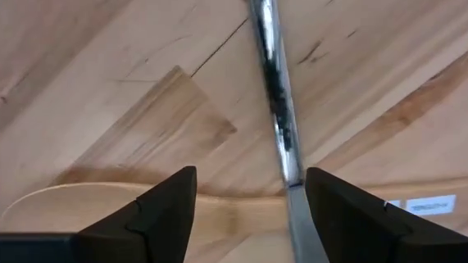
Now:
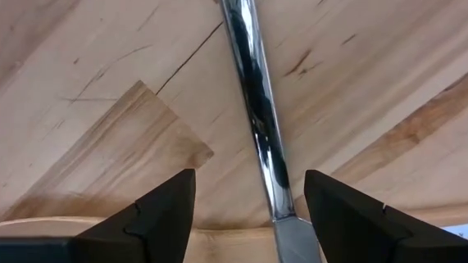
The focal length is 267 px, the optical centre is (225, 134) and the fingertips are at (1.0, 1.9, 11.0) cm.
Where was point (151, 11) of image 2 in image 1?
[190, 7]
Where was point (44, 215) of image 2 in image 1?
[90, 181]
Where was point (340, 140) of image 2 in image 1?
[342, 121]
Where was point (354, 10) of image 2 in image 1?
[356, 9]
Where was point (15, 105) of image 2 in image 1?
[71, 85]
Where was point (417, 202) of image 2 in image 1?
[409, 177]
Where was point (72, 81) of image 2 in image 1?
[121, 65]
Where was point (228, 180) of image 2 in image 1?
[248, 153]
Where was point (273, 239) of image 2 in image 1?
[285, 207]
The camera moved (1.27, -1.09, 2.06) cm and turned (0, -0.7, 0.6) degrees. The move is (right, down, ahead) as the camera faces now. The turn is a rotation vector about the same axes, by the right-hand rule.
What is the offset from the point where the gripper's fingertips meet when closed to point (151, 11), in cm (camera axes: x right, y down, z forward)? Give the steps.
Match in image 1: (190, 7)
Lens distortion: small
Corrected for the turn = (190, 7) rotated by (0, 0.7, -0.6) degrees = (192, 8)
Parallax in x = 192 - 151 = 41 px
Pixels from centre = 192 - 225 = -33 px
Depth = (focal length * move right - pixels from centre * move ahead) / parallax = (267 * 1.27 - (-33) * 2.06) / 41 = (339.09 - (-67.98)) / 41 = 407.07 / 41 = 9.9 cm
Right of the camera = (x - centre x) * depth / focal length = (151 - 225) * 9.9 / 267 = -2.7 cm
Down from the camera = (y - centre y) * depth / focal length = (11 - 134) * 9.9 / 267 = -4.6 cm
Offset = (right, down, depth) - fingertips = (-2.7, -4.6, 9.9) - (1.0, 1.9, 11.0) = (-3.7, -6.5, -1.1) cm
Between the fingers? no
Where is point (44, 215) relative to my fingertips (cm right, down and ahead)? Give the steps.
Match in image 1: (90, 181)
Lens distortion: small
Corrected for the turn = (90, 181) rotated by (0, 0.7, -0.6) degrees = (95, 182)
Parallax in x = 95 - 44 = 51 px
Pixels from centre = 95 - 225 = -130 px
Depth = (focal length * move right - pixels from centre * move ahead) / parallax = (267 * 1.27 - (-130) * 2.06) / 51 = (339.09 - (-267.8)) / 51 = 606.89 / 51 = 11.9 cm
Right of the camera ~ -8.2 cm
Down from the camera ~ 3.7 cm
Offset = (right, down, depth) - fingertips = (-8.2, 3.7, 11.9) - (1.0, 1.9, 11.0) = (-9.2, 1.8, 0.9) cm
Between the fingers? no
